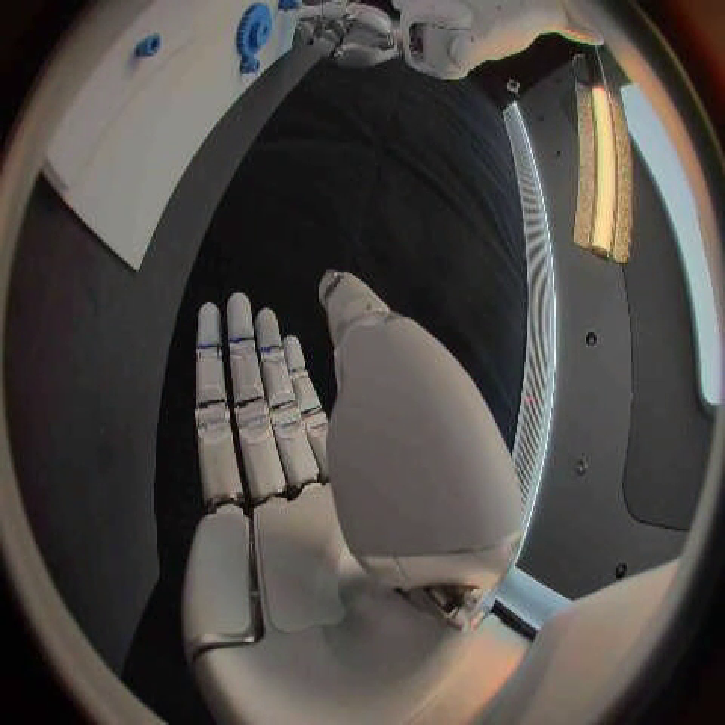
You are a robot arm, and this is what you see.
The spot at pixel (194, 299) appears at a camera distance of 0.248 m.
